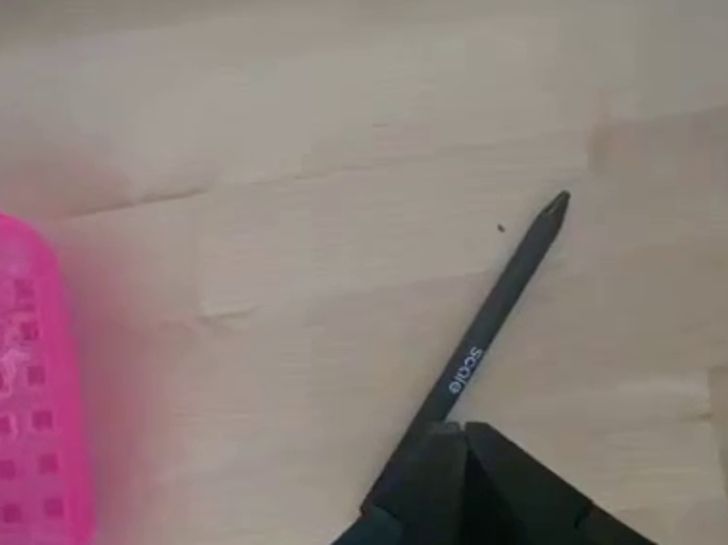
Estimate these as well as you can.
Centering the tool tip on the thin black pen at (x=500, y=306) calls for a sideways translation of 25 mm to the right.
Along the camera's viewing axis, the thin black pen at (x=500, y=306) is 229 mm out.
